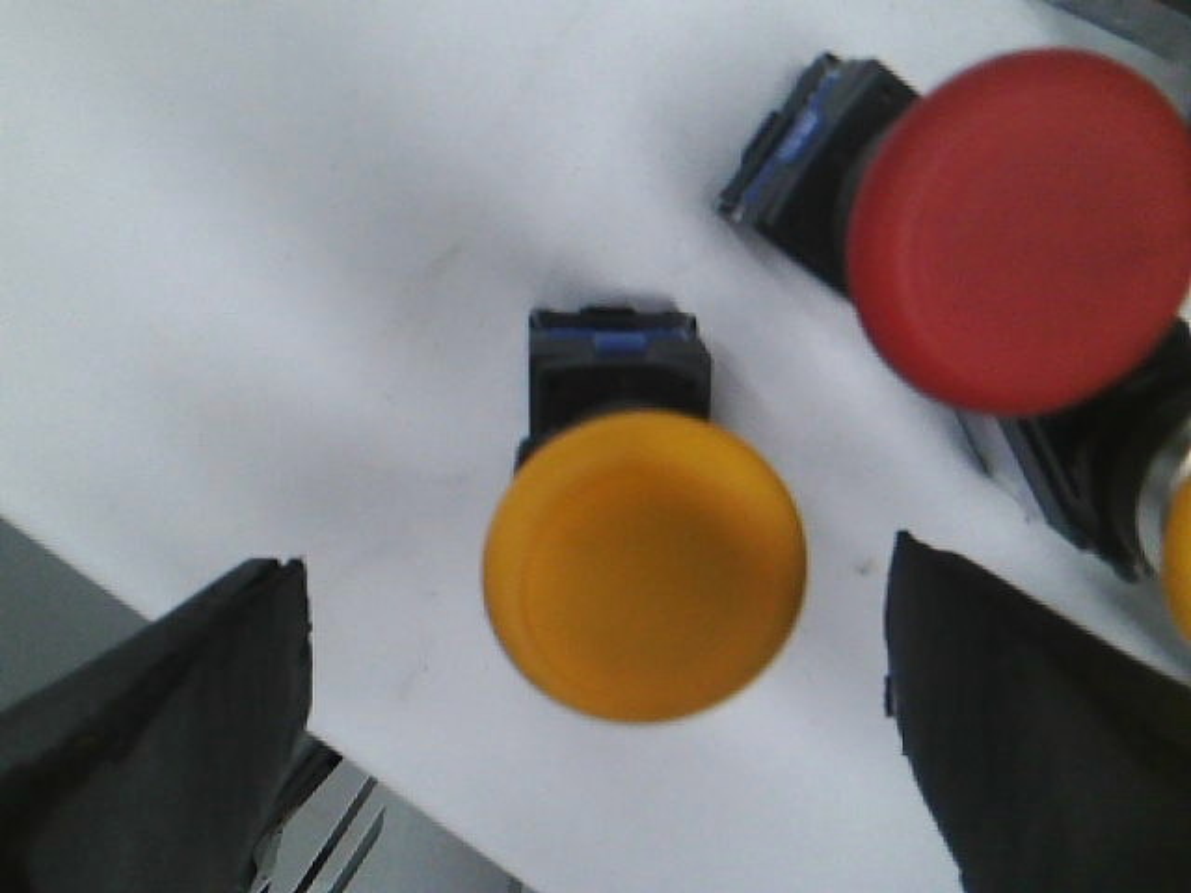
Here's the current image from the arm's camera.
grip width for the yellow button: 3.8 centimetres
